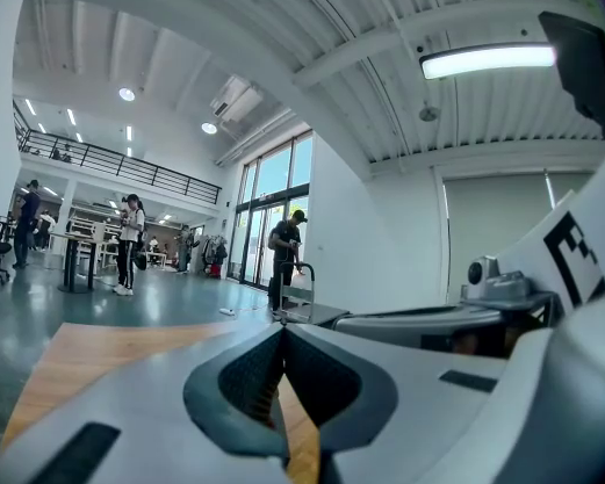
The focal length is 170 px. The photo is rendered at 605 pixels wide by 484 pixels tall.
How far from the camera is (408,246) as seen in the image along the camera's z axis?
7.916 ft

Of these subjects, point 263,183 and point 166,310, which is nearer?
point 166,310

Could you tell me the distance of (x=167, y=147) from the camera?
15.252 ft

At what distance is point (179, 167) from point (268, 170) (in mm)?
3389

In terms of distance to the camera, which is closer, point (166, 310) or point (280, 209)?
point (166, 310)

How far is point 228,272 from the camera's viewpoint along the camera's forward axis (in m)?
5.713

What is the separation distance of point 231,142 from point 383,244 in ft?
22.051

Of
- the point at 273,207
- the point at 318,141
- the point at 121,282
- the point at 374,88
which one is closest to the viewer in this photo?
the point at 374,88

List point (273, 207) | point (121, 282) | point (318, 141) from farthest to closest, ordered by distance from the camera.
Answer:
point (273, 207) > point (318, 141) > point (121, 282)

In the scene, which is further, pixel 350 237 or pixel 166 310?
pixel 350 237

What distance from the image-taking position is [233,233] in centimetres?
582.2

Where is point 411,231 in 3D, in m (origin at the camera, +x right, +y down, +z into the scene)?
(1.615, -0.144, 2.413)

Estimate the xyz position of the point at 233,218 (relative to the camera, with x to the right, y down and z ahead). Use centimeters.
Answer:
(-239.6, -81.5, 580.2)

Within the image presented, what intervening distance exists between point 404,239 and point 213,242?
5.569 meters

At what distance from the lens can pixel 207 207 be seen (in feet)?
19.867

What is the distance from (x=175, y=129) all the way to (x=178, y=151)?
842mm

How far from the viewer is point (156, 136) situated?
421.9 cm

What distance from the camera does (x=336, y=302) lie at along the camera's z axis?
2.957 meters

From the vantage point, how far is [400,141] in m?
2.151

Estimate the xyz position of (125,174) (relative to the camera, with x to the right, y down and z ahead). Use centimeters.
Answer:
(-564.2, -217.9, 378.0)

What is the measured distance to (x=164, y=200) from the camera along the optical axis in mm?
4871

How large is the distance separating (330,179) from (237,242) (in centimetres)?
378.4

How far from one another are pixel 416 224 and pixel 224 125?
6.285 meters
